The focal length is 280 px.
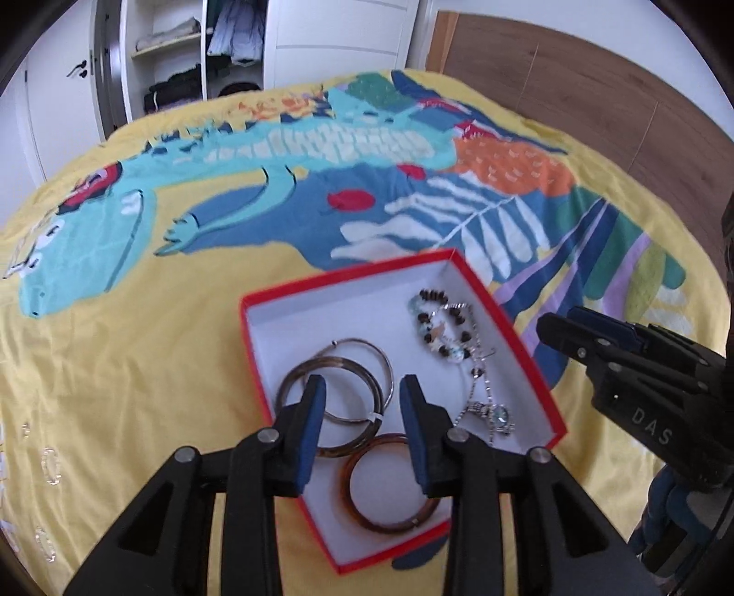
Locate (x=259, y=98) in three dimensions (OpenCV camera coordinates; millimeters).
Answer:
(-343, -694, 692)

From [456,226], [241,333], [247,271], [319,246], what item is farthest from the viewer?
[456,226]

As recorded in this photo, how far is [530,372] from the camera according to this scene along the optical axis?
0.209 m

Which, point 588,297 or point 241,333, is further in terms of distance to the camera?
point 588,297

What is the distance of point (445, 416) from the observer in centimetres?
8.9

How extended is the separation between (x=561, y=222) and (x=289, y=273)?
40.8 cm

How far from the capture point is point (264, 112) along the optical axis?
1.929 ft

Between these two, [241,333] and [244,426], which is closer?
[244,426]

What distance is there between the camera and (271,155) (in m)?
0.412

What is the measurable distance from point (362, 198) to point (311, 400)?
317 millimetres

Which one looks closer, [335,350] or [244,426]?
[244,426]

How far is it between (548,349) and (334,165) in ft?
1.297

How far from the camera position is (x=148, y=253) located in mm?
261

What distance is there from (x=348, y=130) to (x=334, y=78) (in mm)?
564

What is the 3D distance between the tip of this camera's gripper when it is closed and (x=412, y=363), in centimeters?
10.9

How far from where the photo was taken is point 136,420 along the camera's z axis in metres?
0.163

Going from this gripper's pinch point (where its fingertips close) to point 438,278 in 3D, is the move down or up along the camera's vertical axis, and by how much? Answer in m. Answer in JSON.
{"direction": "up", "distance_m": 0.066}

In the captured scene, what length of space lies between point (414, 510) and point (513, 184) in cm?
48.8

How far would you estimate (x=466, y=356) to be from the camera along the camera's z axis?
0.238 meters

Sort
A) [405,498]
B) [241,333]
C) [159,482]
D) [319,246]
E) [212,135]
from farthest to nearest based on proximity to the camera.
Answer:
1. [212,135]
2. [319,246]
3. [241,333]
4. [405,498]
5. [159,482]

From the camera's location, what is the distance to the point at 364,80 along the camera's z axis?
2.290 ft

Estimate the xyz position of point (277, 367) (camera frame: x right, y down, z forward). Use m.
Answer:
(-0.067, 0.046, 0.211)

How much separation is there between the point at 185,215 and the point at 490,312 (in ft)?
1.242

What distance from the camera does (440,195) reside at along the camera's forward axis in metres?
0.386

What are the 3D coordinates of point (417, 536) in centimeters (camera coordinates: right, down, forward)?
(3.4, 14.3, 13.2)

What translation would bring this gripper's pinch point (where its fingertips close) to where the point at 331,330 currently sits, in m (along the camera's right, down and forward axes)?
(-0.027, -0.016, 0.105)

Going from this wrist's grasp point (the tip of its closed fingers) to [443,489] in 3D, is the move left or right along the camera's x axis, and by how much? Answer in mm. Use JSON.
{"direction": "right", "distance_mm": 23}
